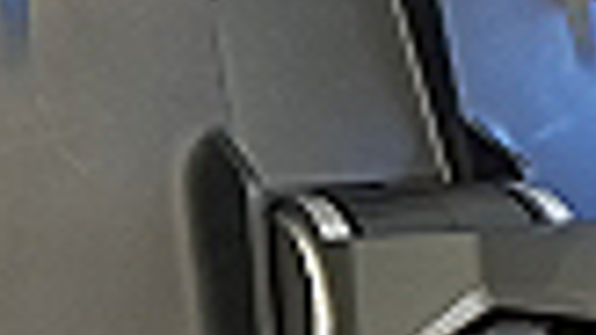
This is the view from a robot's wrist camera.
Relative to the camera, the surface at (250, 192) sits at a depth of 0.391 m.
Relative to the camera, the surface at (301, 76) sits at a depth of 0.519 m.
Relative to the camera, the surface at (83, 25) sits at a depth of 0.423 m.
Relative to the camera, the surface at (476, 243) sits at a depth of 0.285 m.
Relative to the camera, the surface at (468, 91) sits at a depth of 0.544 m.
